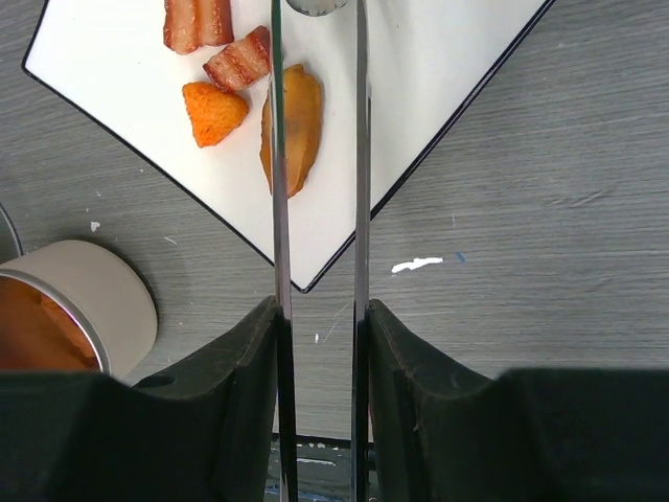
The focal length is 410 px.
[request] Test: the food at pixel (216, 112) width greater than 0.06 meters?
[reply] No.
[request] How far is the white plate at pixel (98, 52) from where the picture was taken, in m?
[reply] Around 0.228 meters.
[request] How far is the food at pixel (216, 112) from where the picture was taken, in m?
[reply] The camera is 0.216 meters from the food at pixel (216, 112).
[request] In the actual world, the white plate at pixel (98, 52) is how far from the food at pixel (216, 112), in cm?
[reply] I get 8.1 centimeters.
